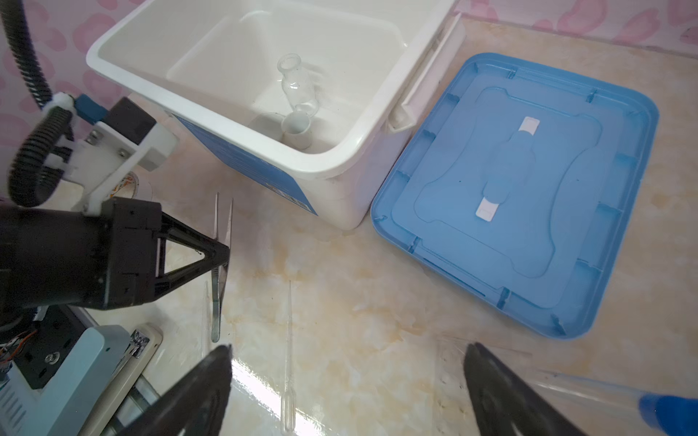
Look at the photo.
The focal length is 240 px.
> Taking x to grow rightward, would the offset dx = x_centre - x_object for the white tub at pixel (x=190, y=53) be positive or negative? Format: JSON
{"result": "positive"}
> If x were measured leftward from the right edge, which of the white tub at pixel (x=190, y=53) and the image centre would have the higher x, the object or the centre? Format: JSON
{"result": "the object"}
> Hooking the blue lid and towing it leftward across the picture would take it which way, toward the centre or away from the centre? Format: JSON
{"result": "toward the centre"}
